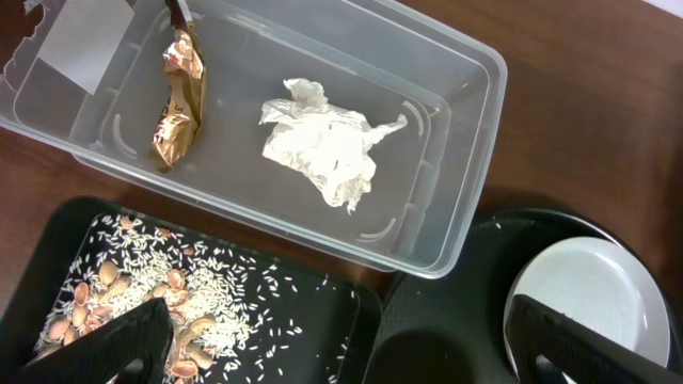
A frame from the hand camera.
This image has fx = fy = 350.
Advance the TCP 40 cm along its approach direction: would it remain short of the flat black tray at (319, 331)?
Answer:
no
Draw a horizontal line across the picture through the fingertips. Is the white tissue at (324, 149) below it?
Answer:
no
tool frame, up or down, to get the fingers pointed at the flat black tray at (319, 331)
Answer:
down
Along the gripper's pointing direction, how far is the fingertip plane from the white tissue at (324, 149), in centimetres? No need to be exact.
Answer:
roughly 21 cm
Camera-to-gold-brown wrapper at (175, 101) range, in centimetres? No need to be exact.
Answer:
roughly 29 cm
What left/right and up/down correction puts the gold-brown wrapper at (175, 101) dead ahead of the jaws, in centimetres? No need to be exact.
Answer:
left 14 cm, then up 1 cm
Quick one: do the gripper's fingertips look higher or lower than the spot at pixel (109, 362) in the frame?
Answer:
higher
